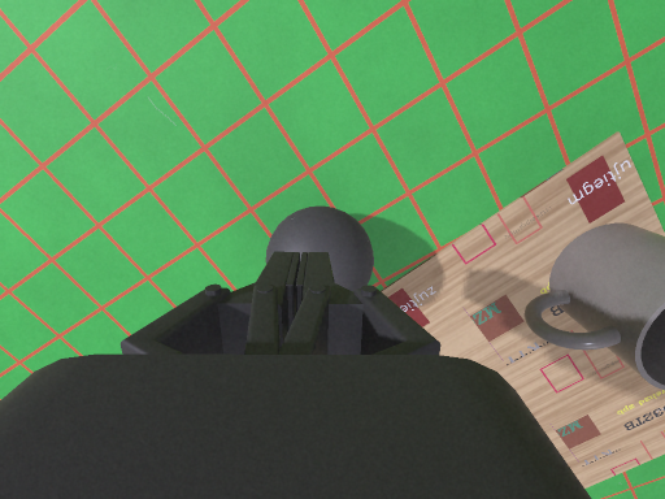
[INFO] pixel (381,226) camera depth: 238 millimetres
[INFO] distance camera to the ball located at (330,238): 180 millimetres
[INFO] far object pixel (152,304) vs the mug located at (611,296): Pixel (152,304)
[INFO] sensor-to-pixel (127,24) distance: 192 millimetres
[INFO] range to pixel (312,86): 204 millimetres
[INFO] farthest of pixel (178,211) and pixel (530,400): Pixel (530,400)
